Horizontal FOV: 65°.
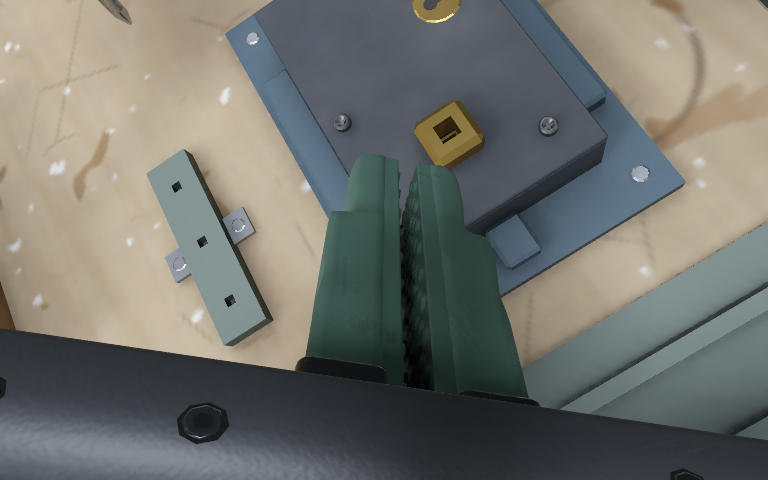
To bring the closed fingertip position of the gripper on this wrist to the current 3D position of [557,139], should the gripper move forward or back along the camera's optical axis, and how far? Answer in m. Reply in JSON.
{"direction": "forward", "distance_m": 0.126}

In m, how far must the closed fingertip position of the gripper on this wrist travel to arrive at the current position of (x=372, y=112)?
0.162

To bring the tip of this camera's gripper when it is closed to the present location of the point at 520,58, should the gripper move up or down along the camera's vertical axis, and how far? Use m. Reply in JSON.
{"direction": "up", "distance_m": 0.076}

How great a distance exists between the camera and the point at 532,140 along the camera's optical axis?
0.281 meters

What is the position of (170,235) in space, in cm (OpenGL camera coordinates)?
(-12.9, 0.3, -36.7)

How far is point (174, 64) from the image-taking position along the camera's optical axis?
39.7cm

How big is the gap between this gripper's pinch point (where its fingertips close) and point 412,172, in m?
0.142

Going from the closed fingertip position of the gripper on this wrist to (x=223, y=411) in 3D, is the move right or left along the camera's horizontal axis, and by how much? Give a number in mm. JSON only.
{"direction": "left", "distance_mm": 20}

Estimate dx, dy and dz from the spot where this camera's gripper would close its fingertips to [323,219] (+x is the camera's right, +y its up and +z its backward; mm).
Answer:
(-38, 0, -192)

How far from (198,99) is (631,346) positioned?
0.290 m

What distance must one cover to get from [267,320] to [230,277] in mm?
33

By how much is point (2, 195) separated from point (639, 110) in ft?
1.314

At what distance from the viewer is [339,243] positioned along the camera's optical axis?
0.110 m

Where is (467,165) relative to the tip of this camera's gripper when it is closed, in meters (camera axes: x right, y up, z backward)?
(0.036, 0.024, -0.134)

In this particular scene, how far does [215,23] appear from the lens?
1.299ft

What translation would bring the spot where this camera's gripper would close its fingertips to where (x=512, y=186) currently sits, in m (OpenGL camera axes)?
(0.055, 0.013, -0.126)

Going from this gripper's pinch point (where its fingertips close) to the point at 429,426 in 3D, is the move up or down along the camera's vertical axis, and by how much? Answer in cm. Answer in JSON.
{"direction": "down", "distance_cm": 3.1}

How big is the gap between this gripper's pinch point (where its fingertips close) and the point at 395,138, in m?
0.152

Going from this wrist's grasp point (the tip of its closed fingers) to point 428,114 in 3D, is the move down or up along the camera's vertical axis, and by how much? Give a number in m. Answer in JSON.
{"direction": "up", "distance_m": 0.050}

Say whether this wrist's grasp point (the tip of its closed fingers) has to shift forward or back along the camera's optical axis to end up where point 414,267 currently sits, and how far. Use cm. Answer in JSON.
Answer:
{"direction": "back", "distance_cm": 3.4}
